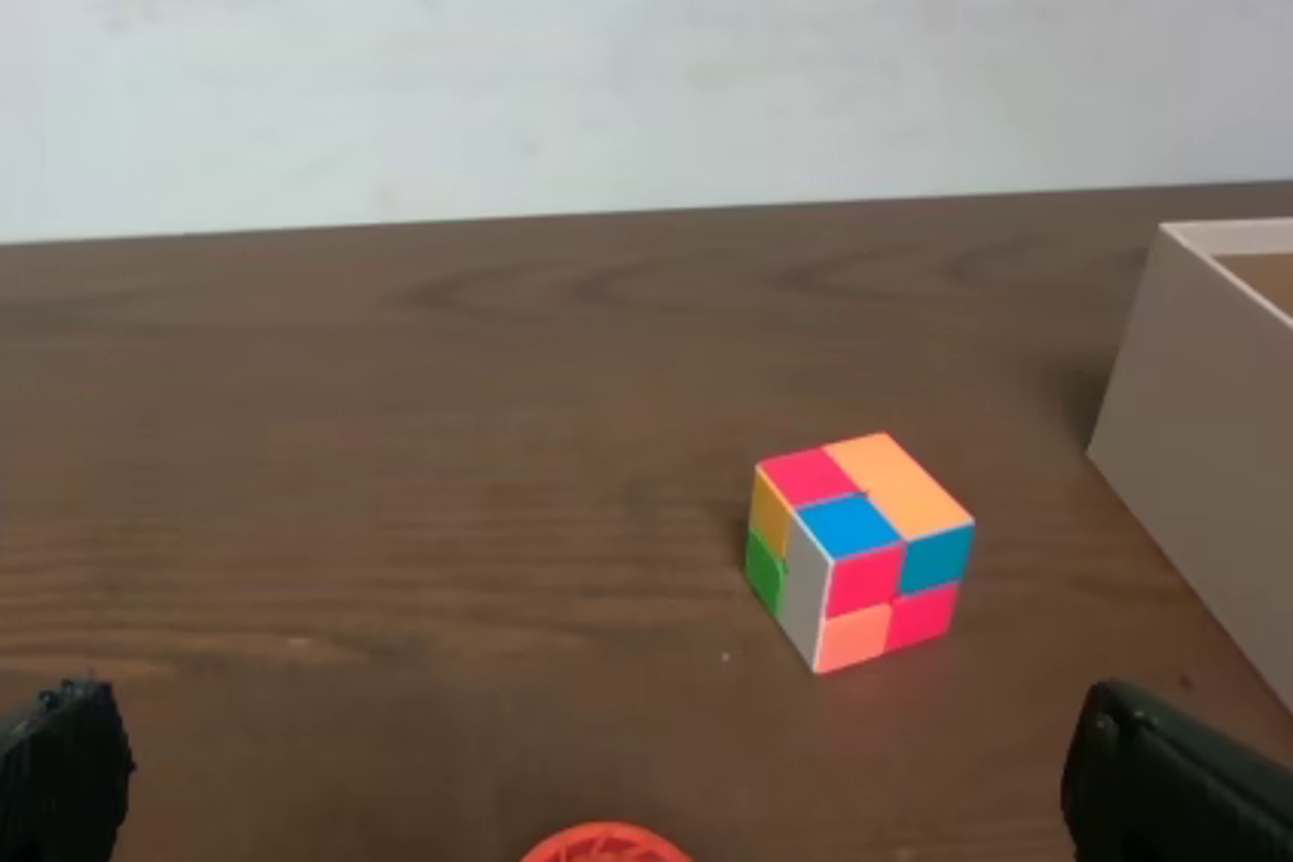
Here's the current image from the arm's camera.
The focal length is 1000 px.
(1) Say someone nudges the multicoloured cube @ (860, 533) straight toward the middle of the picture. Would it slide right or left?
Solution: Left
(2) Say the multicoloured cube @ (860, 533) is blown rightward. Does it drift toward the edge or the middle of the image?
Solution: The edge
